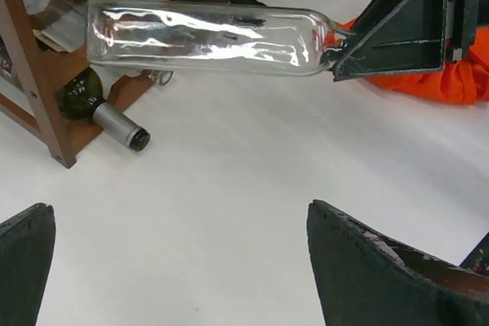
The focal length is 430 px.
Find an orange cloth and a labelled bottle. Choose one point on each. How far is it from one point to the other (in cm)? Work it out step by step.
Orange cloth: pixel (471, 80), depth ≈ 58.4 cm
Labelled bottle: pixel (147, 34), depth ≈ 34.9 cm
Offset across the image ≈ 42.0 cm
Depth offset = 58.4 - 34.9 = 23.5 cm
Total distance = √(offset across the image² + depth offset²) = √(42.0² + 23.5²) = 48.1 cm
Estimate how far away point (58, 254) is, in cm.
46.0
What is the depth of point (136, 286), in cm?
44.2
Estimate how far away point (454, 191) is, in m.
0.51
